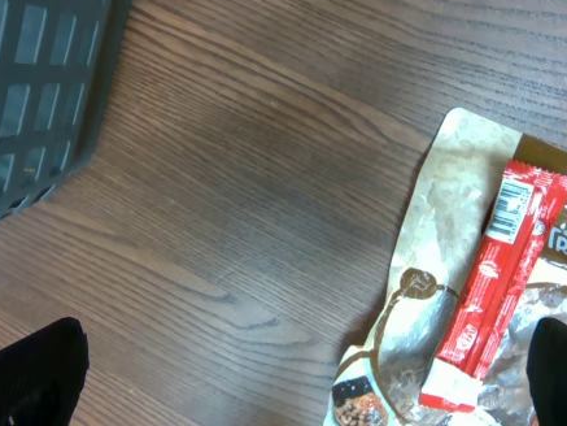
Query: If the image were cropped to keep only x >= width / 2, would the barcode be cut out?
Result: No.
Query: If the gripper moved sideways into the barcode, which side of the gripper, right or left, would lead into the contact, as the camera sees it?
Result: Right.
